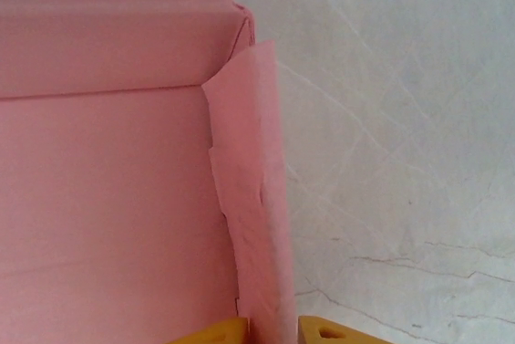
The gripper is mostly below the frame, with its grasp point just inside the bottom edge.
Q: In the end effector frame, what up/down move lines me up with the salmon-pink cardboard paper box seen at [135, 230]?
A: 0.9 inches up
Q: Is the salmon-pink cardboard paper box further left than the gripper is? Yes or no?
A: yes
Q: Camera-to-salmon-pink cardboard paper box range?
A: 3.8 inches
